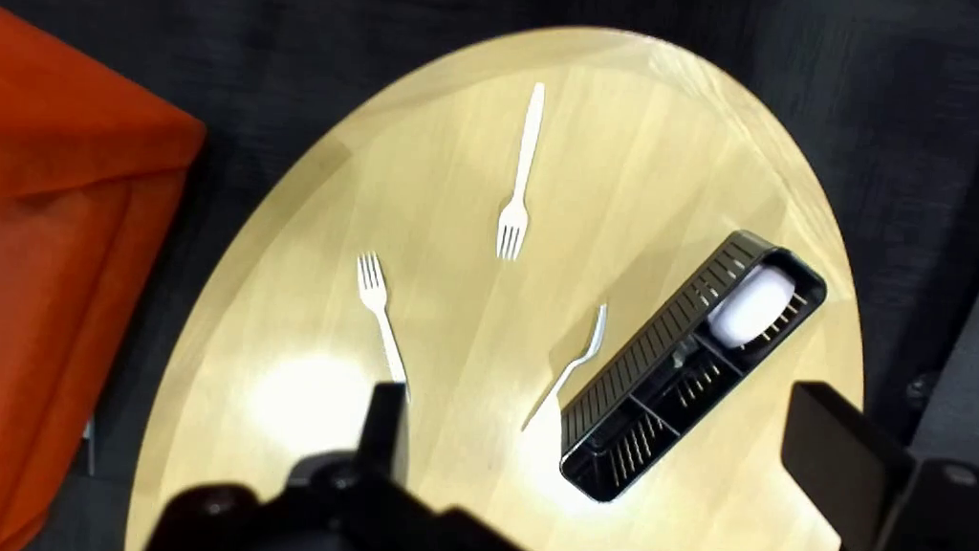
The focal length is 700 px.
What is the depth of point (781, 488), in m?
0.731
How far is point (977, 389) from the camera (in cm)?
100.8
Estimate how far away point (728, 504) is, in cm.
74.2
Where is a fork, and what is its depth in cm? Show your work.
Pixel: (514, 218)
Endpoints: (506, 259), (536, 83)
Span in the image = √((536 − 506)² + (259 − 83)²) = 179 px
Actual span ≈ 15.9 cm
Depth = focal length × actual span ÷ span in the image = 700 × 15.9 ÷ 179 = 62.2 cm
